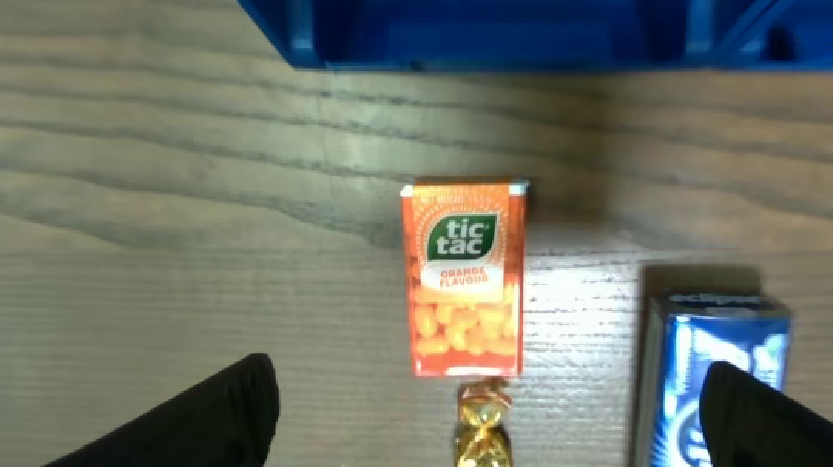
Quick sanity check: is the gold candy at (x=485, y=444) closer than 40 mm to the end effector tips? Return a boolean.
false
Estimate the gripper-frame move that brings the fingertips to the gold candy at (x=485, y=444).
left 1 mm; down 75 mm; forward 46 mm
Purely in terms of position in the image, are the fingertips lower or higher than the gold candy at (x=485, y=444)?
higher
